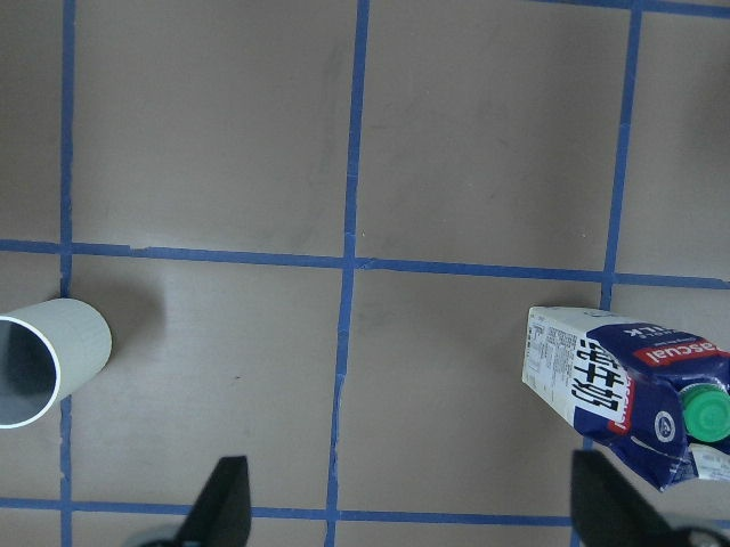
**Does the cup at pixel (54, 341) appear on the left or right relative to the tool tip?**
left

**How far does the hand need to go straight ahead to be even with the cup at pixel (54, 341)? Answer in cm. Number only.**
22.0

